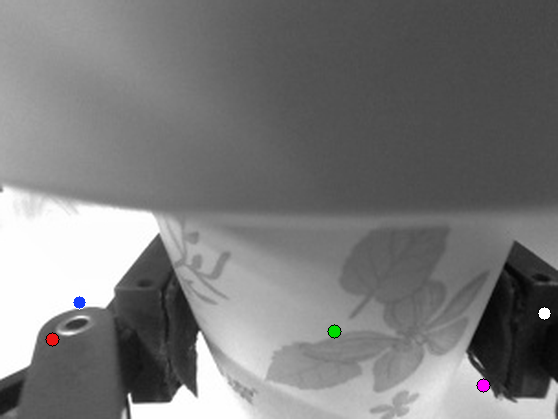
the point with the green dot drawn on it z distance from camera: 60 millimetres
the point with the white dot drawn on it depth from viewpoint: 69 millimetres
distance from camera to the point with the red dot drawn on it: 63 millimetres
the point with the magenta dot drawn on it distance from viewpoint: 186 millimetres
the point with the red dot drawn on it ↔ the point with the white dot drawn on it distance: 83 millimetres
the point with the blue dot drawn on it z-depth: 246 millimetres
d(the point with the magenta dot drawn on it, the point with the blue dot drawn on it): 229 millimetres
